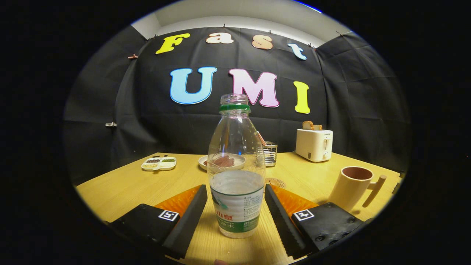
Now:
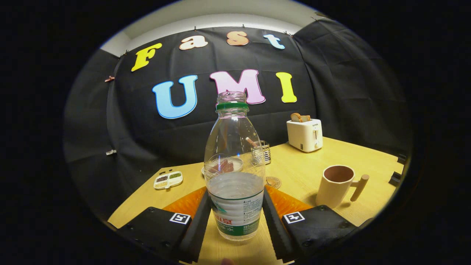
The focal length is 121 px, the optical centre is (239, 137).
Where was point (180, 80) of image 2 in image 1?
[199, 69]
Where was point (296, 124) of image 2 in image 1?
[308, 132]
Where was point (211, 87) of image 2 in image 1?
[228, 81]
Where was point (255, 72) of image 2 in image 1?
[274, 76]
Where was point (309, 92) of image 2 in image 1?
[323, 106]
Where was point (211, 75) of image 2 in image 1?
[230, 70]
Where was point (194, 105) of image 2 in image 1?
[207, 95]
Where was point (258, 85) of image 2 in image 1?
[274, 90]
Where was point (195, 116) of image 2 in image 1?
[205, 106]
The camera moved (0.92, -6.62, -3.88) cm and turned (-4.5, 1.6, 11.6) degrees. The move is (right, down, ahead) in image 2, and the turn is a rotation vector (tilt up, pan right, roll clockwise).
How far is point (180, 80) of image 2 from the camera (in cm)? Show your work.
Same point in image 1: (199, 69)
Lens distortion: too large to triangulate
Estimated depth ≈ 64.1 cm
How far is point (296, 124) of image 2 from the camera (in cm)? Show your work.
Same point in image 1: (308, 132)
Lens distortion: too large to triangulate
Estimated depth ≈ 56.8 cm
